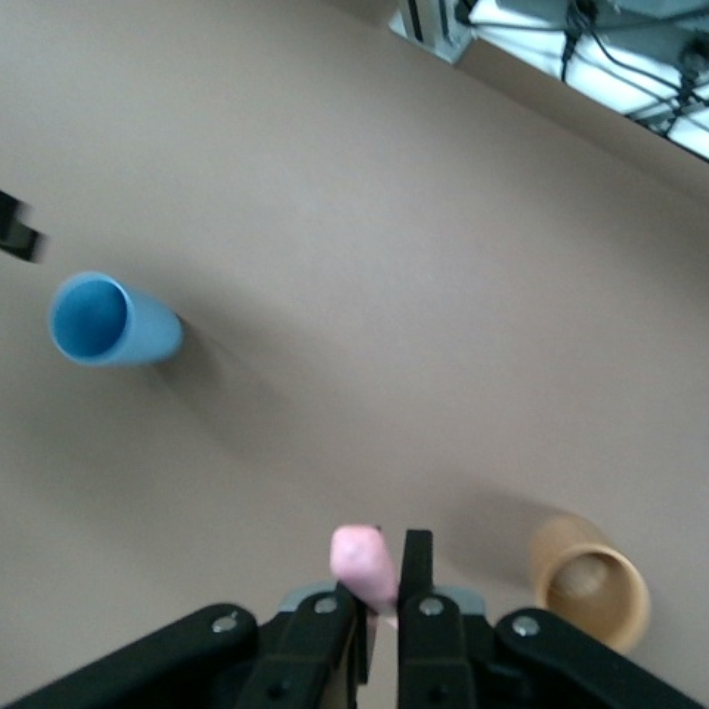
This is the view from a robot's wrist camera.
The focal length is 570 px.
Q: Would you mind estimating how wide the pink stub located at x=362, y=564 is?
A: 1.3 cm.
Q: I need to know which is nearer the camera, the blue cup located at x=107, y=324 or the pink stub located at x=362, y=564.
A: The pink stub.
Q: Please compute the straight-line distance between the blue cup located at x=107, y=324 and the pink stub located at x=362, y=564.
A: 54.5 cm.
